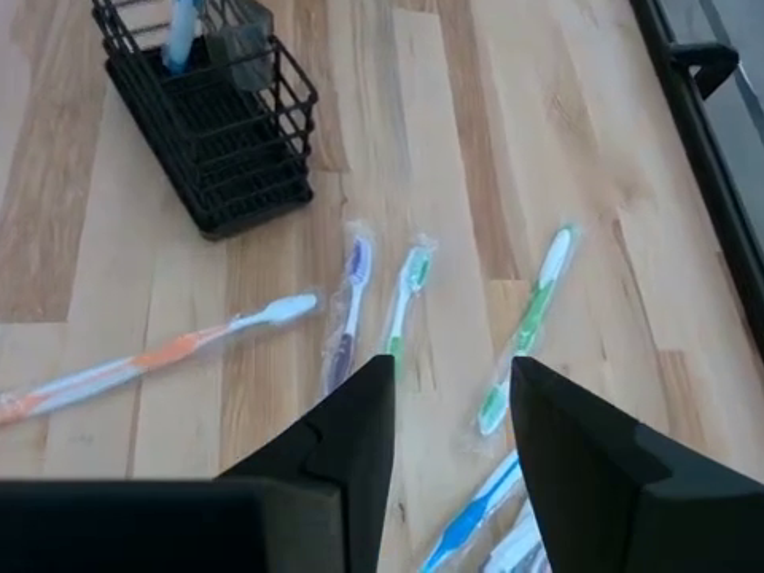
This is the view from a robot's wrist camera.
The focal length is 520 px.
Prompt: If the blue-and-white toothbrush at pixel (505,478)'s image x-coordinate (increasing rightward) were mistakenly reported using the pale toothbrush at pixel (10,406)'s, would the value be too large or too small?
Response: too small

Prompt: Suppose the pale toothbrush at pixel (10,406) is centered in the frame; which way should the camera turn to center the blue-and-white toothbrush at pixel (505,478) instead, right or left?
Response: right

